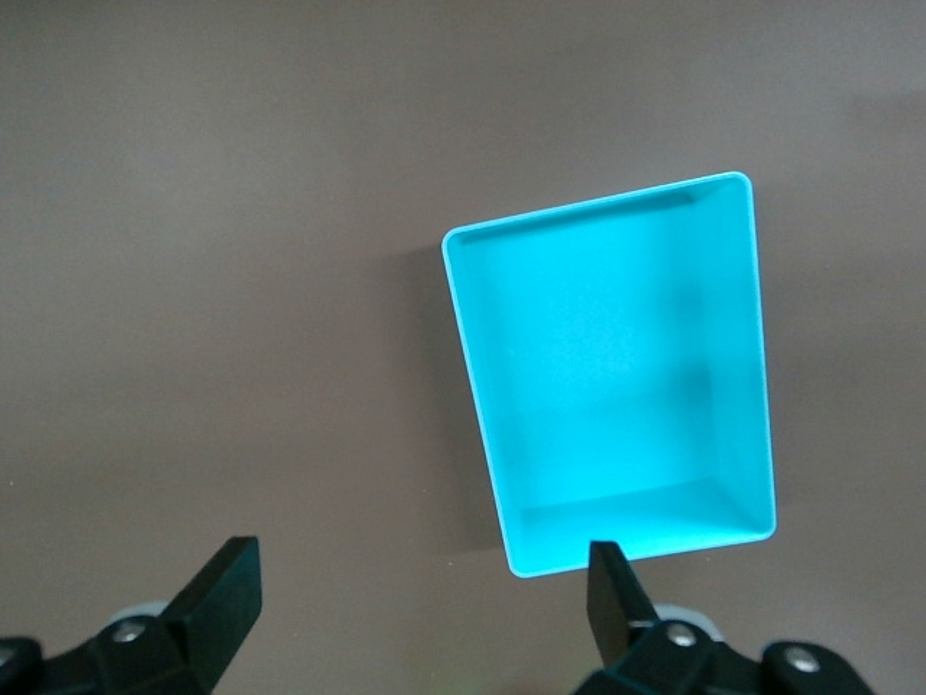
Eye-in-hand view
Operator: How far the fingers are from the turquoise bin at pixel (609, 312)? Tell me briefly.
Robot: The turquoise bin at pixel (609, 312) is located 42.6 cm from the end effector's fingertips.
